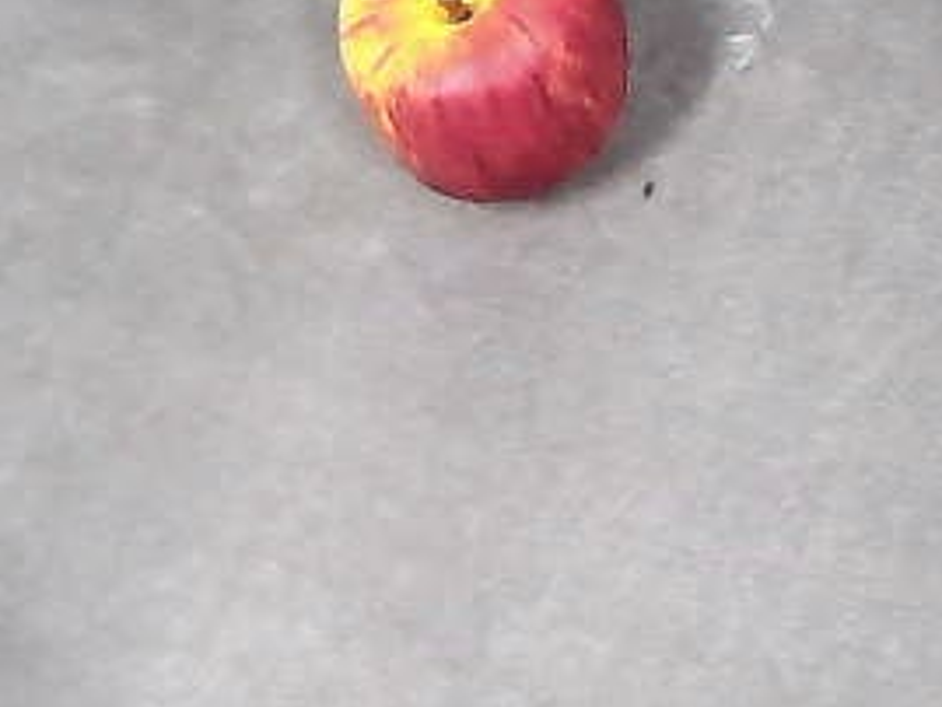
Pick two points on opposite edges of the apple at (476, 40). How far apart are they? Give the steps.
True size ≈ 6.9 cm
Opposite edges: (341, 40), (625, 40)
Apparent size = 625 - 341 = 284 px
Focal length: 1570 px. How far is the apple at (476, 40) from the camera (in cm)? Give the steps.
Depth = focal length · true size / apparent size = 1570 · 6.9 / 284 = 38.1 cm
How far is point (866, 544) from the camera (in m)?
0.373
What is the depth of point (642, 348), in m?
0.402
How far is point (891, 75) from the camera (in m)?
0.409
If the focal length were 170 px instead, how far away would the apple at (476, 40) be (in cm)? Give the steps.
Depth = focal length · true size / apparent size = 170 · 6.9 / 284 = 4.1 cm
